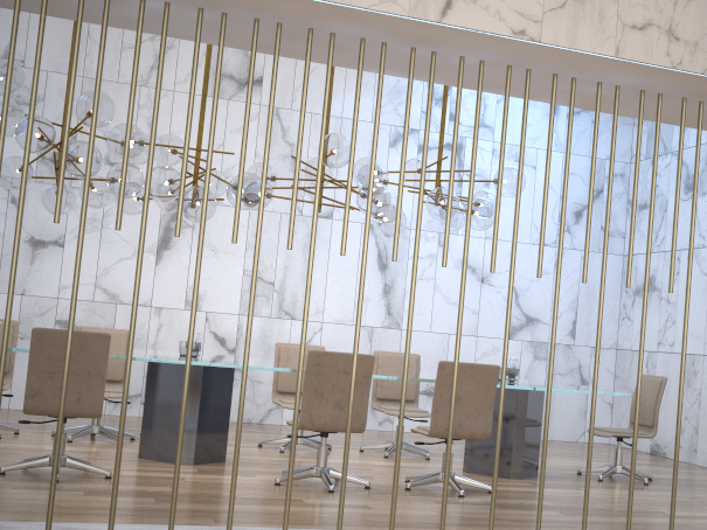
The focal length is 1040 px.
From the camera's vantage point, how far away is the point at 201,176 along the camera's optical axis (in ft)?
27.6

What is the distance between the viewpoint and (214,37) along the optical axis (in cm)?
512

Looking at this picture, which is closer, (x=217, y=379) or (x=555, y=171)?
(x=217, y=379)

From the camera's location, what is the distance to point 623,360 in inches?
524

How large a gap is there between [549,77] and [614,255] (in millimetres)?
8762

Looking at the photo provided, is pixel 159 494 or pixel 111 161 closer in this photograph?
pixel 159 494

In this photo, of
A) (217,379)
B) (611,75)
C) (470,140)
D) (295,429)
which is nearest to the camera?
(295,429)

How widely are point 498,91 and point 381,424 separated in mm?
7640

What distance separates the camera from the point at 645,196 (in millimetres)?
13197

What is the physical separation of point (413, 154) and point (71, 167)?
589cm

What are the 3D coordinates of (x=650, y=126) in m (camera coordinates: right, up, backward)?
(3.87, 1.81, -13.27)

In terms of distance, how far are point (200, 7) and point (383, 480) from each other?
465 cm

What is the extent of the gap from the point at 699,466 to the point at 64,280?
7.38 m

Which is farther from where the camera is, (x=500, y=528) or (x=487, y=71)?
(x=500, y=528)

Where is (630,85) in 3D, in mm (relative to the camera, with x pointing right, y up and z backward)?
(1402, 909, -5162)

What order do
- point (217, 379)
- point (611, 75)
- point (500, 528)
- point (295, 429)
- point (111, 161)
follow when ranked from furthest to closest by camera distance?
point (111, 161) → point (217, 379) → point (500, 528) → point (611, 75) → point (295, 429)

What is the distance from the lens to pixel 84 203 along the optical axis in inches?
171

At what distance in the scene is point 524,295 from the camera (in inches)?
519

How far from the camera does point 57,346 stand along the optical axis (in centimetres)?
701

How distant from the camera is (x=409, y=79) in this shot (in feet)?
15.5

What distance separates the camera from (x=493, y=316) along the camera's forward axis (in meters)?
13.1

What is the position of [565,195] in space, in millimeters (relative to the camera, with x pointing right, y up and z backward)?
(1012, 333, -4898)

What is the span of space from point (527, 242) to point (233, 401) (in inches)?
166
